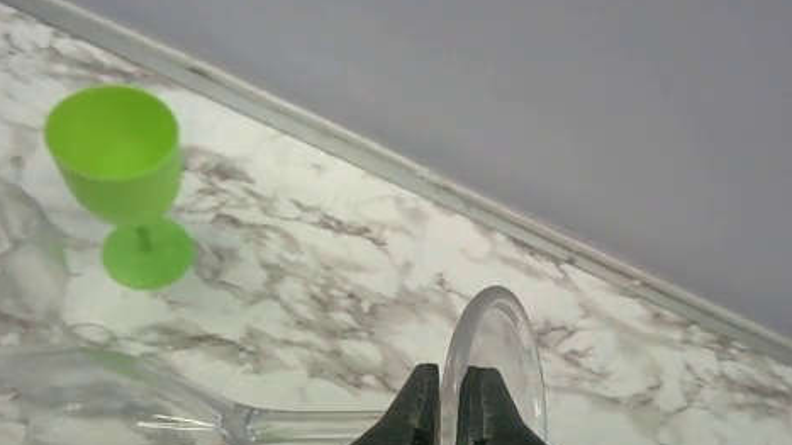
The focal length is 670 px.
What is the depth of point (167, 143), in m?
0.479
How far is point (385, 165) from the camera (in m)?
0.712
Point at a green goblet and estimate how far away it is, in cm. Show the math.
Position in the image: (112, 135)
Endpoints: (84, 206), (180, 160)
Apparent size = √((180 - 84)² + (206 - 160)²) = 106 px
Real size ≈ 7.4 cm
Depth = focal length × real size / apparent size = 670 × 7.4 / 106 = 46.8 cm
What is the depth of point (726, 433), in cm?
67.6
